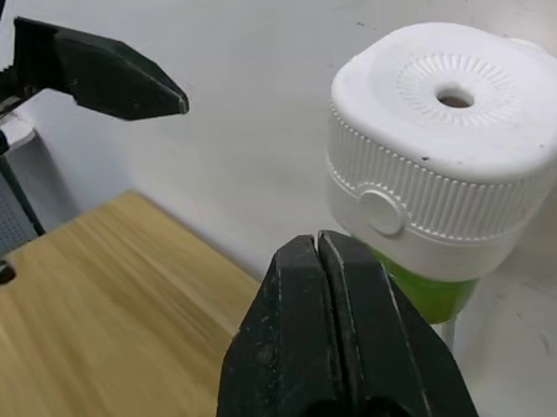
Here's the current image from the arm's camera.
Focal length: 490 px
Operator: Judge whether the spot at 461,67 lies more than 3.2 in away from the camera. Write 1 for yes and 0 for no.
Robot: 1
Operator: Judge whether the spot at 374,371 lies more than 3.6 in away from the camera. Write 1 for yes and 0 for no.
Robot: 0
Operator: Judge whether the spot at 354,346 lies more than 1 in away from the camera. Write 1 for yes and 0 for no.
Robot: 1
Operator: Judge whether the spot at 136,284 lies more than 12 in away from the camera. Write 1 for yes and 0 for no.
Robot: 1
Operator: Judge whether the spot at 106,341 lies more than 8 in away from the camera. Write 1 for yes and 0 for no.
Robot: 1
Operator: Judge whether the spot at 474,262 lies more than 3 in away from the camera. Write 1 for yes and 0 for no.
Robot: 1
